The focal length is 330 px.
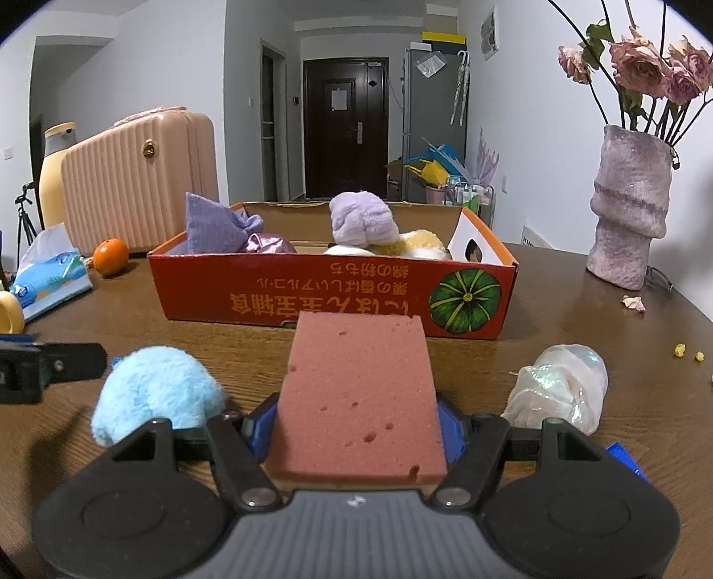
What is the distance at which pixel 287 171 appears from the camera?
3693 mm

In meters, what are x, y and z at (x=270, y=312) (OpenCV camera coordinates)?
(-0.075, -0.008, 0.277)

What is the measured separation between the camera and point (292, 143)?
376.3 centimetres

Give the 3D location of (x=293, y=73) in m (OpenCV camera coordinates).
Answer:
(-0.834, -3.212, 3.355)

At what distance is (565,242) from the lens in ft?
3.06

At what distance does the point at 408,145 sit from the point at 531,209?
1698 mm

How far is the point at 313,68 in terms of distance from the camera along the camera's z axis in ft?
11.56

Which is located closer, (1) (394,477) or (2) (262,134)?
(1) (394,477)

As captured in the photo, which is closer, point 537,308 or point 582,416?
point 582,416

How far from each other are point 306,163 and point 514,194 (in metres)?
3.65

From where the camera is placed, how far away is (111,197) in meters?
0.41

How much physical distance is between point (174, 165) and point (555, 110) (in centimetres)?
123.3

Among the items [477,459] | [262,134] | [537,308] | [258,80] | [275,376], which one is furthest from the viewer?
[262,134]

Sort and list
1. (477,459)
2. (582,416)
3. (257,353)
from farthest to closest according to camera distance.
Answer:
1. (257,353)
2. (582,416)
3. (477,459)

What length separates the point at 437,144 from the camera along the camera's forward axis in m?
2.50

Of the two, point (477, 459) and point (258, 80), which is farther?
point (258, 80)

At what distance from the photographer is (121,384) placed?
16.2 centimetres

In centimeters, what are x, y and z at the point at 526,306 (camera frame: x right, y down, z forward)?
(18.1, -1.6, 32.3)

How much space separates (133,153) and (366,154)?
14.281 ft

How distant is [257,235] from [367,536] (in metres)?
0.35

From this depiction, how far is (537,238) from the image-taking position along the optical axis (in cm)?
113.7

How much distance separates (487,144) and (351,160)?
9.248ft

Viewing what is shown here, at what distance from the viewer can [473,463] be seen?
0.07 metres
